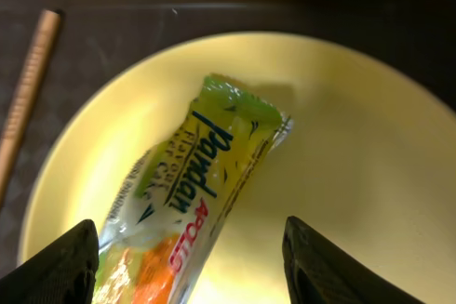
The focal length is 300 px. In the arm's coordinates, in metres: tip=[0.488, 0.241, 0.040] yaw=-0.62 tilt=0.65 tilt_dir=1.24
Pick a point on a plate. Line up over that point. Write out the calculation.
Plate: pixel (374, 170)
Where the gripper would land: (197, 235)
Offset right in the picture ≈ 0.069 m
Offset up in the picture ≈ 0.026 m
Picture right, in the arm's axes = (cos(yaw), sin(yaw)) = (cos(-0.62), sin(-0.62)) = (0.814, -0.581)
Picture up, in the arm's axes = (-sin(yaw), cos(yaw)) = (0.581, 0.814)
Move = offset right × picture right + offset up × picture up = 0.069 × (0.814, -0.581) + 0.026 × (0.581, 0.814) = (0.071, -0.019) m
Target = tip + move = (0.488, 0.241) + (0.071, -0.019) = (0.559, 0.222) m
Length of the move = √(0.071² + (-0.019)²) = 0.073 m
Lined up to begin with (within 0.02 m)? 0.073 ≥ 0.02, so no
